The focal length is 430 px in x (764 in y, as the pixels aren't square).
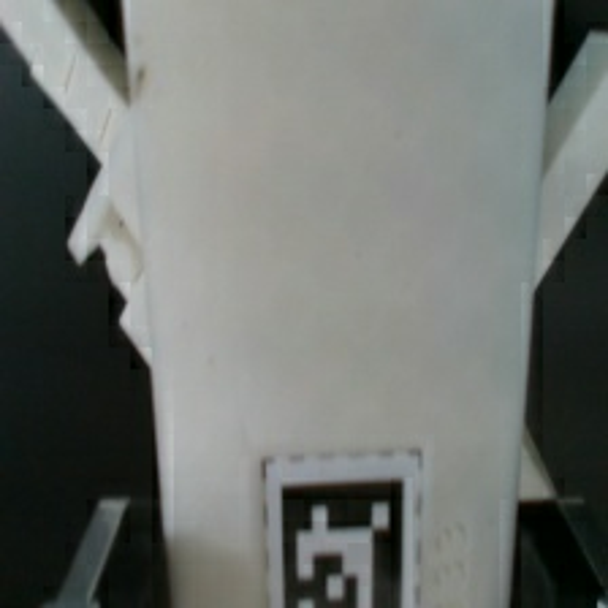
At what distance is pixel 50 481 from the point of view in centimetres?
27.6

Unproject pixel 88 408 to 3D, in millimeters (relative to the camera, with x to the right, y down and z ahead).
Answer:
(-135, 38, 264)

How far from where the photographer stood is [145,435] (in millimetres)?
264

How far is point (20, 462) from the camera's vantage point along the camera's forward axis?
27.5cm

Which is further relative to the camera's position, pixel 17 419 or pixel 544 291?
pixel 17 419

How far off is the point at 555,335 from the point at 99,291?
25.6 centimetres

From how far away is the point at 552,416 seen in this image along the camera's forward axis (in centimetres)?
24.7

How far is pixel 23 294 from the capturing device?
0.825 ft

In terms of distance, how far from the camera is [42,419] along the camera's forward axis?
268 mm

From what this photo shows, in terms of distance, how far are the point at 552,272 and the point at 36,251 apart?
286 millimetres

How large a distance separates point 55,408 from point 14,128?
0.315 ft

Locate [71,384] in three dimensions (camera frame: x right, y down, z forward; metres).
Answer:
(-0.143, 0.029, 0.261)

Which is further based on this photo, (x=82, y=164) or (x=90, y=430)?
(x=90, y=430)

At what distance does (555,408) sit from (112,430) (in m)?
0.26

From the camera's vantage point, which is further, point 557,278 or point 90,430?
point 90,430

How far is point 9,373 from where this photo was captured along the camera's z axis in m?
0.26

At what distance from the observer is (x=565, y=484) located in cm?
25.5

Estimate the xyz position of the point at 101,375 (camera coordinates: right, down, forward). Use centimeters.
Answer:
(-12.4, 2.6, 25.9)

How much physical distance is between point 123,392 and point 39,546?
95 millimetres

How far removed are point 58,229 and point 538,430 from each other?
28.1cm

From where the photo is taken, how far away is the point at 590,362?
23.9 centimetres
